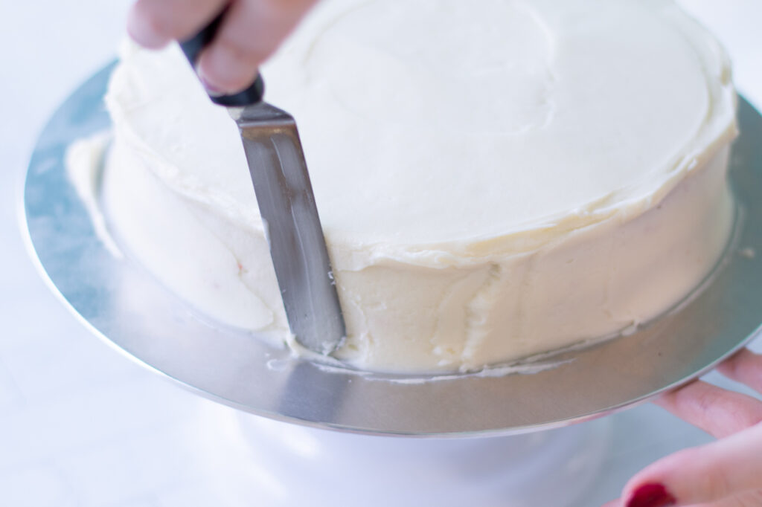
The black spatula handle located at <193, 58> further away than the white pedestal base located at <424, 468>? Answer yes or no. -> No.
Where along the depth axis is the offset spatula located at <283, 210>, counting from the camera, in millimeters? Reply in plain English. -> The range from the camera to the offset spatula located at <283, 210> is 458 mm.
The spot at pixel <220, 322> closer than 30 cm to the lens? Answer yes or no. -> No.
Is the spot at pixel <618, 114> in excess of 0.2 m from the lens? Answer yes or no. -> Yes.
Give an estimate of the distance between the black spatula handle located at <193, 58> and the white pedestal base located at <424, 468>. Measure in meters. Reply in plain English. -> The 3D distance between the black spatula handle located at <193, 58> and the white pedestal base located at <424, 468> comes to 0.255 m.
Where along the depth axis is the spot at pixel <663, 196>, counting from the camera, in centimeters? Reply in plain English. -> The camera is separated from the spot at pixel <663, 196> by 48.4 cm.
